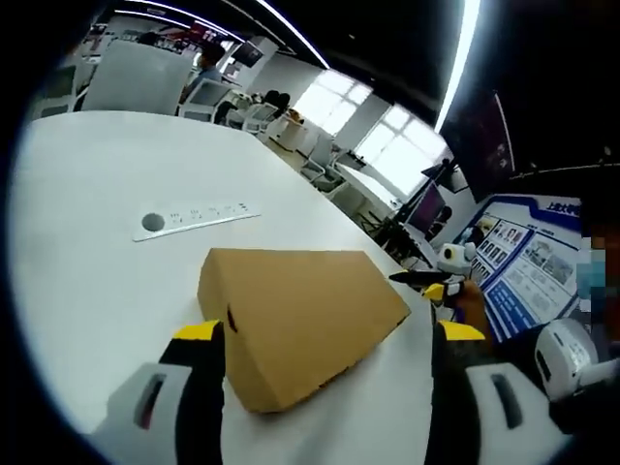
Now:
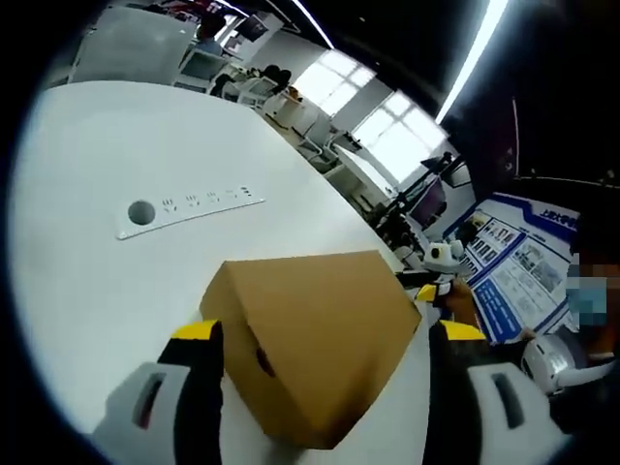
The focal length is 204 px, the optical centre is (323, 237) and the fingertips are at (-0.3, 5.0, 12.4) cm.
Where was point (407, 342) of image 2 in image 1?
[390, 330]
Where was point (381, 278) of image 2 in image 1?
[365, 273]
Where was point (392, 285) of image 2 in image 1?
[377, 280]
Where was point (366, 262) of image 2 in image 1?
[351, 259]
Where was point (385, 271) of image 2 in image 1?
[369, 267]
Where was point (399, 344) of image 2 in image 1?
[379, 330]
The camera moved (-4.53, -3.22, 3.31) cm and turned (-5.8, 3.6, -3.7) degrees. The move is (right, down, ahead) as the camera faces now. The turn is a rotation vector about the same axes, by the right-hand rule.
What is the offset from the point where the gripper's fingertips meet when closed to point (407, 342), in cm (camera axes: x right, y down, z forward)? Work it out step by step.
Same point in image 1: (390, 330)
Lens distortion: too large to triangulate
Depth by eye ≈ 23.7 cm
Right of the camera ≈ 11.5 cm
Down from the camera ≈ 14.4 cm
From the fingertips = (right, down, depth) - fingertips = (11.5, 14.4, 23.7) - (-0.3, 5.0, 12.4) = (11.8, 9.4, 11.3) cm
Between the fingers? no
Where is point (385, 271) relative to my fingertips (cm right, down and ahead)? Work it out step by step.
Same point in image 1: (369, 267)
Lens distortion: small
Without the rotation = (369, 267) rotated by (5.8, -3.6, 3.7) degrees = (354, 248)
Disparity in x = 354 - 385 = -31 px
Pixels from centre = 354 - 323 = 31 px
Depth = (focal length × move right - pixels from centre × move ahead) / disparity = (204 × (-4.53) - 31 × 3.31) / (-31) = (-924.12 - 102.61) / (-31) = -1026.73 / (-31) = 33.1 cm
Right of the camera ≈ 10.4 cm
Down from the camera ≈ 5.7 cm
From the fingertips = (right, down, depth) - fingertips = (10.4, 5.7, 33.1) - (-0.3, 5.0, 12.4) = (10.7, 0.7, 20.7) cm
Between the fingers? no
